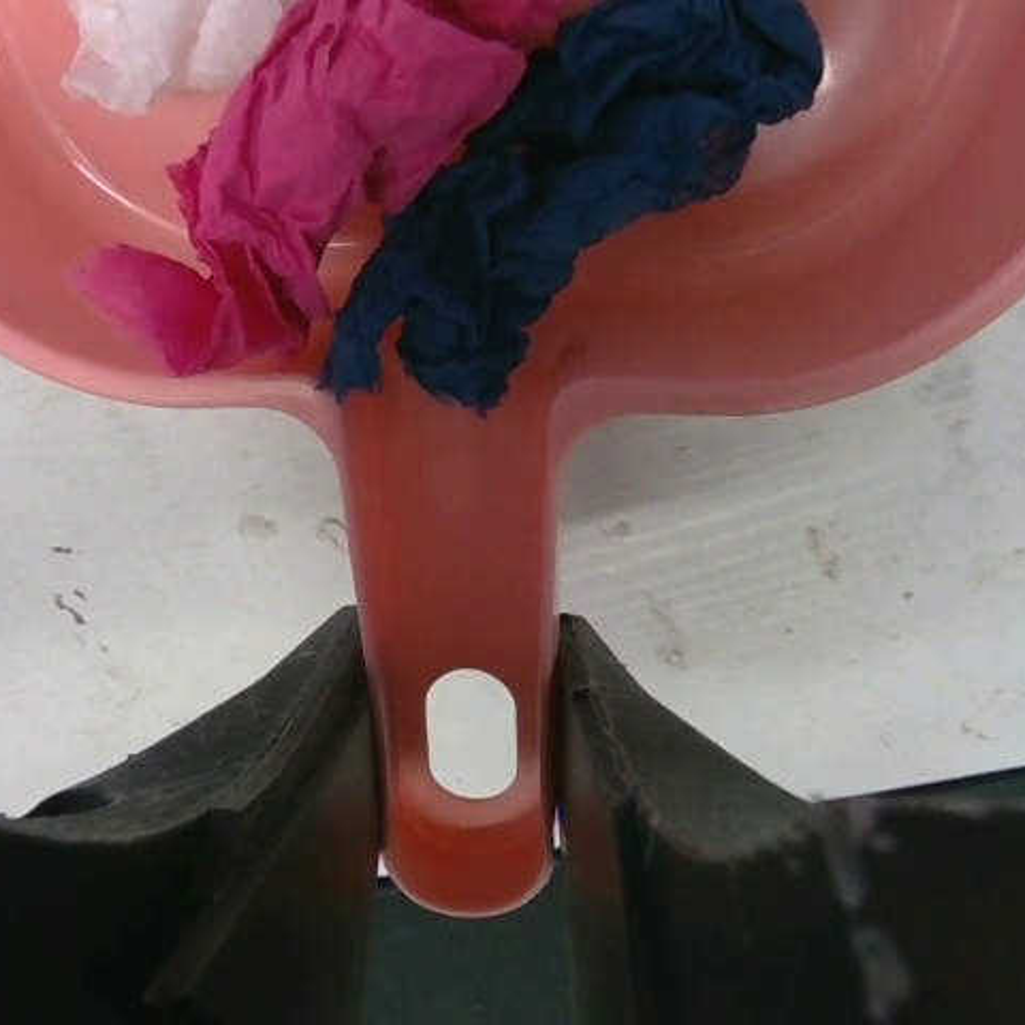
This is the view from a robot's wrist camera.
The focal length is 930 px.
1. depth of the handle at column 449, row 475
about 11.1 centimetres
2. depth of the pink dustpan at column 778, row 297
about 11.9 centimetres
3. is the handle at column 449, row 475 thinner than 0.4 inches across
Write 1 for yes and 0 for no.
0
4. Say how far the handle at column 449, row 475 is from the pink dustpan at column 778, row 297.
about 4.9 centimetres
